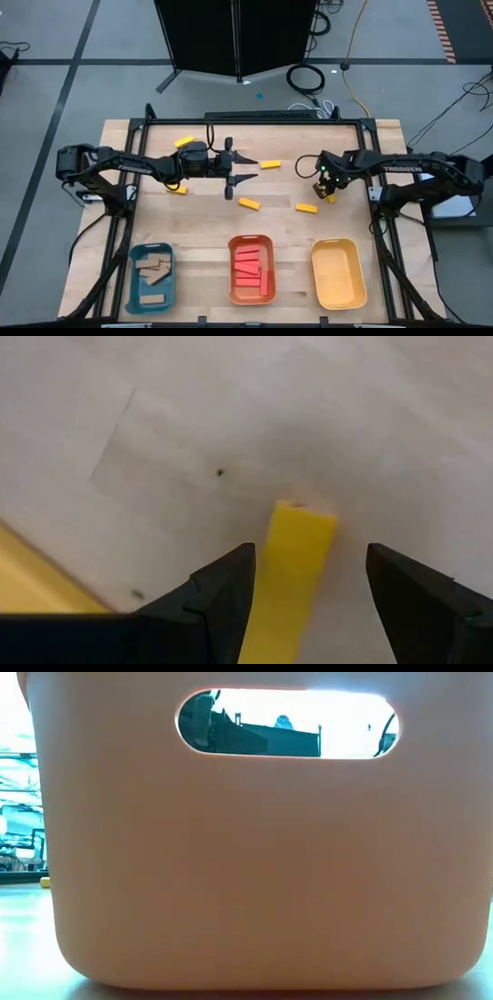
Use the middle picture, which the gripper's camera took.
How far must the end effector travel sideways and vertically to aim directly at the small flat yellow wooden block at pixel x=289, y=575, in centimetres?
0.9 left / 1.3 down

